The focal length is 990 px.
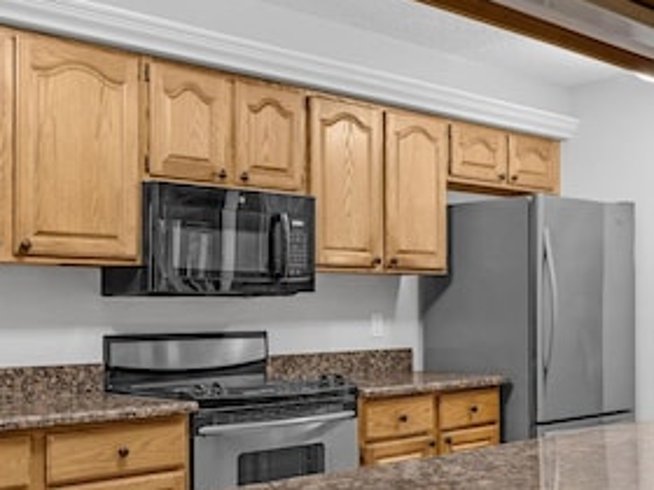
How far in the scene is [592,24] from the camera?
1.47 m

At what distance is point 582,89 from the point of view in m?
5.43

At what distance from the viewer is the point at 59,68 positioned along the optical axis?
343 cm

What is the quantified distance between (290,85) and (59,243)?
3.96ft

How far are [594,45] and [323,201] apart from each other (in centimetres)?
255

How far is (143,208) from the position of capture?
3.59 metres

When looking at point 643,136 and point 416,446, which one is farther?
point 643,136

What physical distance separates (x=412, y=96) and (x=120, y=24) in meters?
1.47

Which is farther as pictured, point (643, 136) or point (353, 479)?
point (643, 136)

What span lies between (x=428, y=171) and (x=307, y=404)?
56.6 inches

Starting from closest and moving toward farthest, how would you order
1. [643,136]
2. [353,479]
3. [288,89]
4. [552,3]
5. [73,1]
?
[552,3] → [353,479] → [73,1] → [288,89] → [643,136]

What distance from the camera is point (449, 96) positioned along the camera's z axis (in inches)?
183

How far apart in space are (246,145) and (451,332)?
149cm

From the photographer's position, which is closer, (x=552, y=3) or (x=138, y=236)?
(x=552, y=3)

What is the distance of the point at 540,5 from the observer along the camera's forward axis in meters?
1.39

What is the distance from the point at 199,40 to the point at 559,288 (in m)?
1.95

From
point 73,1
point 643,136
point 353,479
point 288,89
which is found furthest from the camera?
point 643,136

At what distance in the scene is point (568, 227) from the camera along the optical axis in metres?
4.56

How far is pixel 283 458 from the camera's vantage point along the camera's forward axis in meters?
3.58

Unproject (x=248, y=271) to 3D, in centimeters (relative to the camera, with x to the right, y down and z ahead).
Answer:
(-29, 11, 383)

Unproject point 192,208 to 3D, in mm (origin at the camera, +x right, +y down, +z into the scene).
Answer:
(-480, -128, 3680)

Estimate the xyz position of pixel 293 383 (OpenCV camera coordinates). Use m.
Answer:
(-0.13, 0.54, 3.87)

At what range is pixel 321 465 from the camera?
12.1 feet
